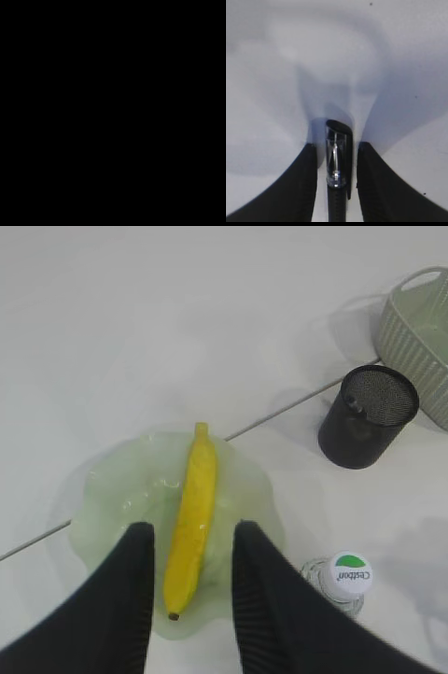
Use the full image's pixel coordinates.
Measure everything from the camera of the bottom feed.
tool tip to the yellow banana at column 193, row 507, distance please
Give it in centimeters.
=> 38.4 centimeters.
